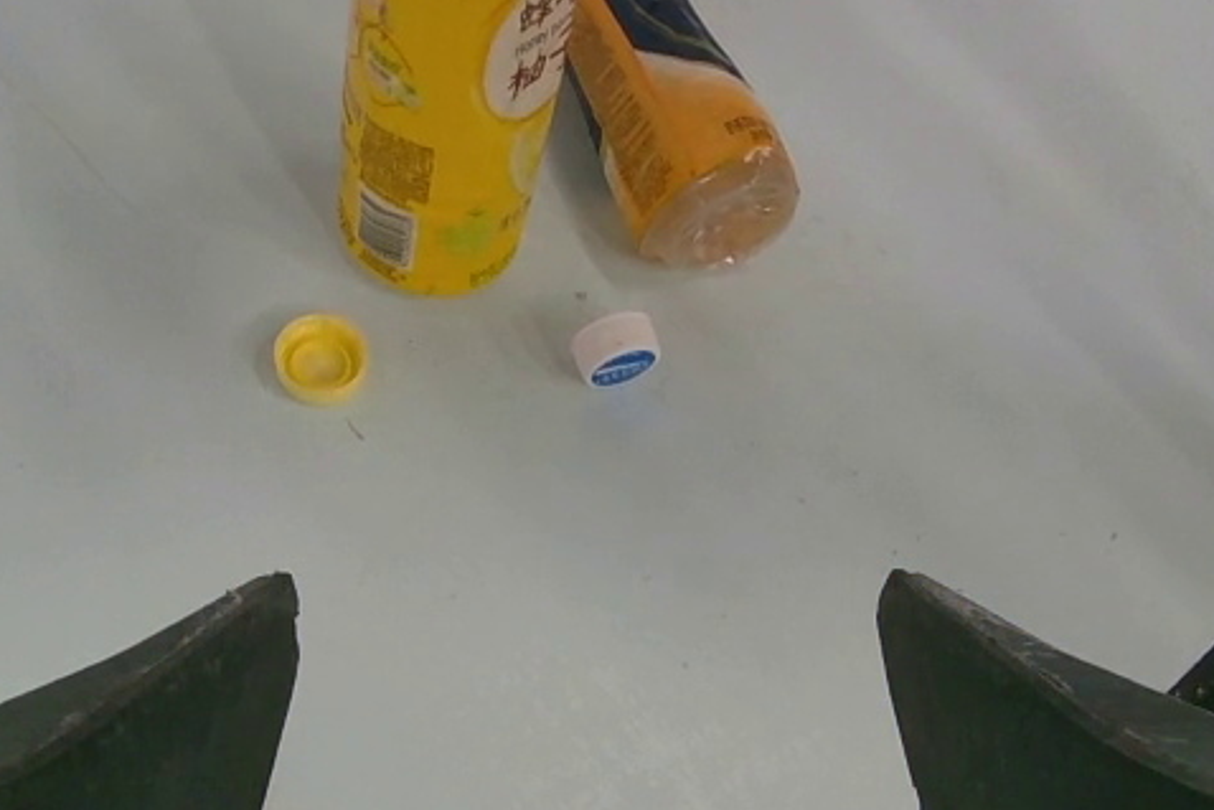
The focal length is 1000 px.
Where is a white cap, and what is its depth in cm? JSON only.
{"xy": [615, 349], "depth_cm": 34.5}
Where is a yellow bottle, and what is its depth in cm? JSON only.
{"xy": [445, 79], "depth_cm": 27.6}
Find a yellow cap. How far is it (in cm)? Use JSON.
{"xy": [318, 354], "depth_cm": 34.0}
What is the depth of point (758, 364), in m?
0.390
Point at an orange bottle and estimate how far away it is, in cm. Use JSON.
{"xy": [674, 118], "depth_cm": 36.2}
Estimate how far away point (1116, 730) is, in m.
0.087
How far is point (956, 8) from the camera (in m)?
0.528
